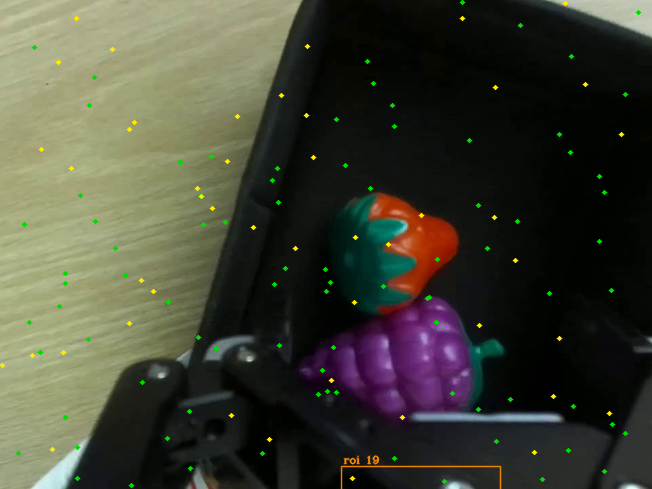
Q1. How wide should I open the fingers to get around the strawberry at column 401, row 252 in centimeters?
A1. 4.0 cm

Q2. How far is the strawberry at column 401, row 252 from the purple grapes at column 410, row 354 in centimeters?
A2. 3.3 cm

